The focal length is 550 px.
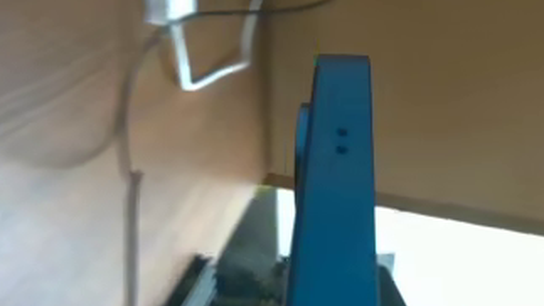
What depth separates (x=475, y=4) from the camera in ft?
2.636

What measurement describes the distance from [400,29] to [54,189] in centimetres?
60.6

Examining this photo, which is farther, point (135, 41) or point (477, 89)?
point (477, 89)

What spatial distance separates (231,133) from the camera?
0.828 metres

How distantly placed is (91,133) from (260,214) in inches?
92.03

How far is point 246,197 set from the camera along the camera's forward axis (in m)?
0.944

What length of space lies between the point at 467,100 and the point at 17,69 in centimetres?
70.0

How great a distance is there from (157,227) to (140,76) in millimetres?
179

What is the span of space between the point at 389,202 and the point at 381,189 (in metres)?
0.029

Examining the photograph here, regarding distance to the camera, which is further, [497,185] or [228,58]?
[497,185]

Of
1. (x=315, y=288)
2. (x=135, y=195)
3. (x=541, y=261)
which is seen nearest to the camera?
(x=315, y=288)

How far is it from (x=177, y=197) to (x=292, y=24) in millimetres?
406

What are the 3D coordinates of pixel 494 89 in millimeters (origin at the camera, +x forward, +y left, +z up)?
(855, -364, 102)

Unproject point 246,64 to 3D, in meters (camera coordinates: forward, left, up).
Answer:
(0.834, 0.037, 0.135)

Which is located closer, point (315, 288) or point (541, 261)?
point (315, 288)

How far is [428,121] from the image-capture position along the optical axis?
0.922 meters

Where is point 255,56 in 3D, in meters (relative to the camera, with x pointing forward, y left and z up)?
(0.881, 0.025, 0.156)

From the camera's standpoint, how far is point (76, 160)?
1.538 ft

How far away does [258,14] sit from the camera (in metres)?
0.858

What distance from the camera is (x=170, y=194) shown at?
2.136 feet

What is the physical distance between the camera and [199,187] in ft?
2.405

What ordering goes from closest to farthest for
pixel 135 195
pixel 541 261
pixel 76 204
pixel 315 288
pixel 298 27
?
pixel 315 288, pixel 76 204, pixel 135 195, pixel 298 27, pixel 541 261

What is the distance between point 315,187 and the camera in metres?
0.091
